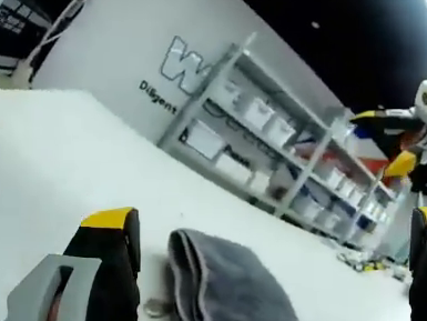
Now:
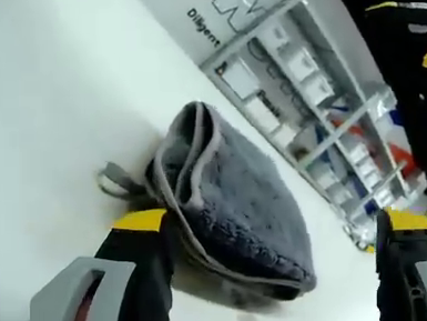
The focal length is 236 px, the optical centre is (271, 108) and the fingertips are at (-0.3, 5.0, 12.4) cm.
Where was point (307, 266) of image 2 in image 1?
out of view
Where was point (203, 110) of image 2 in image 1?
[186, 239]
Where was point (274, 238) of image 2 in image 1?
[262, 316]
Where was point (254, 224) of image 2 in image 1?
[246, 313]
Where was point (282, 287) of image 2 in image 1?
out of view
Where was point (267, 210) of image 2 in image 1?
[253, 298]
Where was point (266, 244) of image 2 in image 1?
out of view
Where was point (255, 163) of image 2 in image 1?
[237, 264]
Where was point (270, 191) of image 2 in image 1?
[252, 282]
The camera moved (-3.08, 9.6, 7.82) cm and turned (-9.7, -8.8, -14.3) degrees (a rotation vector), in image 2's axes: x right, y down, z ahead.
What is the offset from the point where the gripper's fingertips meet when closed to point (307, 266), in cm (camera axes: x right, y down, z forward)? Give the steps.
In image 1: out of view, so can't triangulate
Depth ~ 16.3 cm
Right of the camera ~ 3.1 cm
Down from the camera ~ 13.1 cm
From the fingertips = (right, down, depth) - fingertips = (3.1, 13.1, 16.3) - (-0.3, 5.0, 12.4) = (3.4, 8.1, 3.9) cm
Between the fingers? no
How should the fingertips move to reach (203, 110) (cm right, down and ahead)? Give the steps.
In image 1: (186, 239)
Lens distortion: too large to triangulate
Depth ~ 20.9 cm
Right of the camera ~ -6.2 cm
Down from the camera ~ 0.2 cm
From the fingertips = (right, down, depth) - fingertips = (-6.2, 0.2, 20.9) - (-0.3, 5.0, 12.4) = (-5.9, -4.8, 8.5) cm
Between the fingers? no
